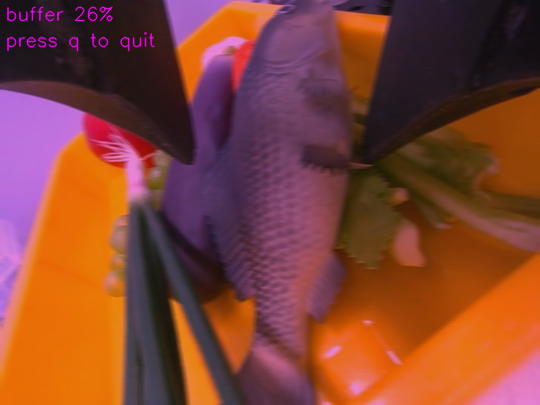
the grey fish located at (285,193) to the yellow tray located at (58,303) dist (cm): 16.1
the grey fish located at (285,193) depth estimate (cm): 12.9
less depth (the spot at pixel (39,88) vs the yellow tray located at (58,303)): spot at pixel (39,88)
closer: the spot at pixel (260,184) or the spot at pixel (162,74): spot at pixel (162,74)
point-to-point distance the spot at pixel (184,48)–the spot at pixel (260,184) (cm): 26.7
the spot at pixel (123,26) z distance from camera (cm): 7.4
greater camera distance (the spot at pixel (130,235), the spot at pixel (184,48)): spot at pixel (184,48)
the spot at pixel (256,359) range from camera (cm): 12.6
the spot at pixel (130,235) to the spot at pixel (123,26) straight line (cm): 12.4
